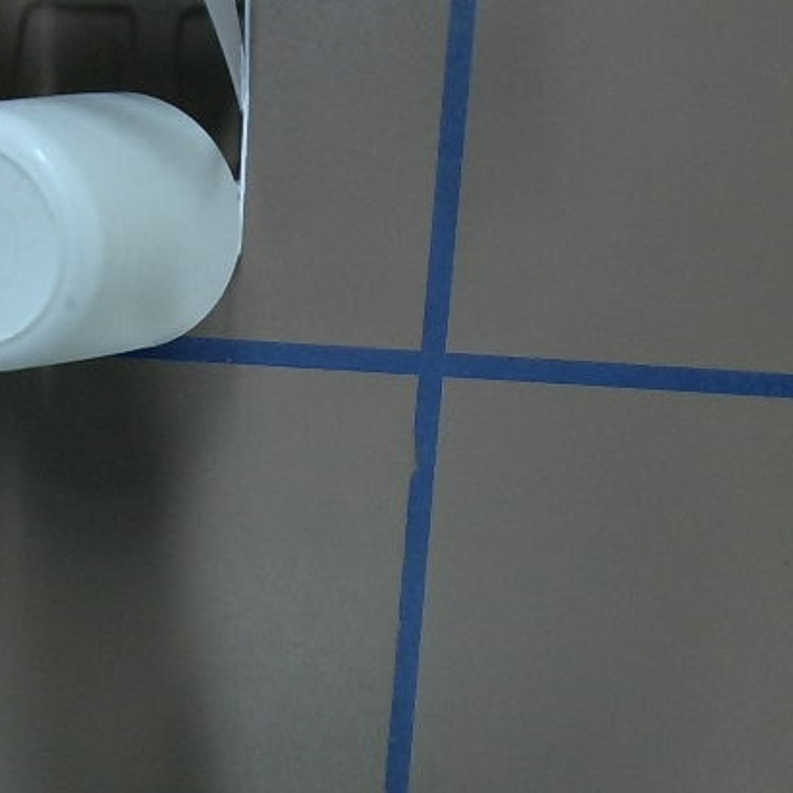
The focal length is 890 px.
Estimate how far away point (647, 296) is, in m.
0.36
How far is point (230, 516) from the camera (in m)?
0.36
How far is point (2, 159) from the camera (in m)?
0.19
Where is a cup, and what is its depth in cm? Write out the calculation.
Position in the image: (60, 228)
Opposite edges: (37, 100), (66, 360)
Size in pixels = √((66 − 37)² + (360 − 100)²) = 262 px
True size ≈ 5.9 cm
Distance = focal length × true size ÷ size in pixels = 890 × 5.9 ÷ 262 = 20.0 cm
